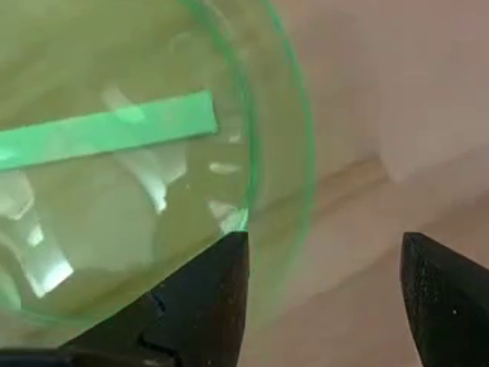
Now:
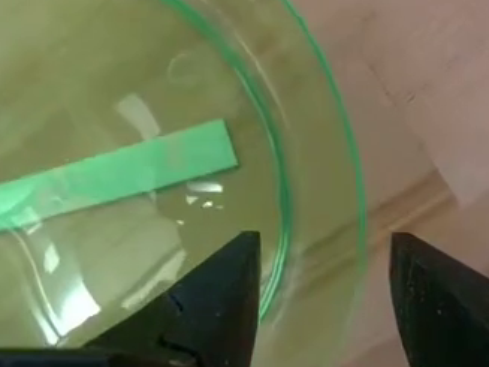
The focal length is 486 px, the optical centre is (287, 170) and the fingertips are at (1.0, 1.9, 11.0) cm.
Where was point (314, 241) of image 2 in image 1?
[271, 202]
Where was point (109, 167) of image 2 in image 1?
[108, 123]
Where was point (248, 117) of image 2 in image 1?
[231, 92]
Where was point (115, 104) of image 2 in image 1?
[118, 71]
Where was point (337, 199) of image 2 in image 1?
[293, 170]
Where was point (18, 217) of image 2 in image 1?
[25, 159]
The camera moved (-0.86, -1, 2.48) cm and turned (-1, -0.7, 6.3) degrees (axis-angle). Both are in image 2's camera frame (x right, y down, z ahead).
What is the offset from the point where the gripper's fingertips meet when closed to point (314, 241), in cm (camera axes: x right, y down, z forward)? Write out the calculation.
Match in image 1: (271, 202)
Lens distortion: small
With the camera's turn undone = (271, 202) rotated by (1, 0.7, -6.3) degrees = (280, 195)
Parallax in y = 195 - 241 = -46 px
Pixels from centre = 195 - 170 = 25 px
Depth = (focal length * move down - pixels from centre * move ahead) / parallax = (486 * (-1) - 25 * 2.48) / (-46) = (-486 - 62) / (-46) = -548 / (-46) = 11.9 cm
Right of the camera = (x - centre x) * depth / focal length = (314 - 287) * 11.9 / 486 = 0.7 cm
Down from the camera = (y - centre y) * depth / focal length = (241 - 170) * 11.9 / 486 = 1.7 cm
Offset = (right, down, depth) - fingertips = (0.7, 1.7, 11.9) - (1.0, 1.9, 11.0) = (-0.3, -0.2, 0.9) cm
Between the fingers? maybe
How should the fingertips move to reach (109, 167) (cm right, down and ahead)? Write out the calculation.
Match in image 1: (108, 123)
Lens distortion: small
With the camera's turn undone = (108, 123) rotated by (1, 0.7, -6.3) degrees = (110, 134)
Parallax in y = 134 - 167 = -33 px
Pixels from centre = 134 - 170 = -36 px
Depth = (focal length * move down - pixels from centre * move ahead) / parallax = (486 * (-1) - (-36) * 2.48) / (-33) = (-486 - (-89.28)) / (-33) = -396.72 / (-33) = 12.0 cm
Right of the camera = (x - centre x) * depth / focal length = (109 - 287) * 12.0 / 486 = -4.4 cm
Down from the camera = (y - centre y) * depth / focal length = (167 - 170) * 12.0 / 486 = -0.1 cm
Offset = (right, down, depth) - fingertips = (-4.4, -0.1, 12.0) - (1.0, 1.9, 11.0) = (-5.4, -2.0, 1.0) cm
Between the fingers? no
